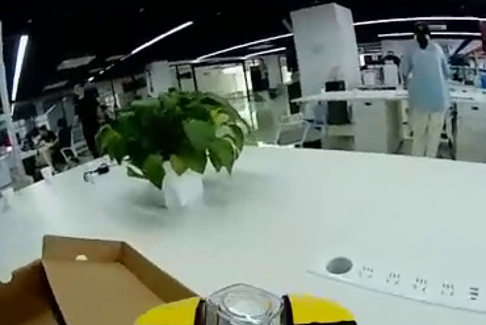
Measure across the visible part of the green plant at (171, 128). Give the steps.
Real span ≈ 18.4 cm
Endpoints: (163, 93), (182, 173)
Span in the image = √((182 - 163)² + (173 - 93)²) = 82 px
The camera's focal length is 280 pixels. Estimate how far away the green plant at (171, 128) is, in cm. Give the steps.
Depth = focal length × real span / span in the image = 280 × 18.4 / 82 = 62.8 cm
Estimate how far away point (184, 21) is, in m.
4.749
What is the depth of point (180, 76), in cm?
542.3
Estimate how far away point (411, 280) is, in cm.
31.0
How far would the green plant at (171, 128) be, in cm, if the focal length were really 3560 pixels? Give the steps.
Depth = focal length × real span / span in the image = 3560 × 18.4 / 82 = 798.8 cm
